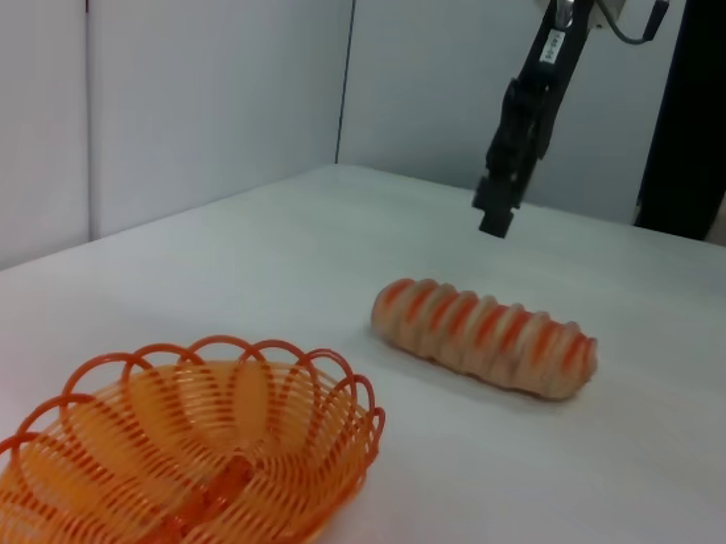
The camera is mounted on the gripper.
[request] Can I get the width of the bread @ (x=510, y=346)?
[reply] 5.3 centimeters
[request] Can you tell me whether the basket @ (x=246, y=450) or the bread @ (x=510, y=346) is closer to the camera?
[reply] The basket
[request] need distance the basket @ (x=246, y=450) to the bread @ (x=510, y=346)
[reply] 17.4 centimeters
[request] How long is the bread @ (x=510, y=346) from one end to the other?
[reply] 14.3 centimeters
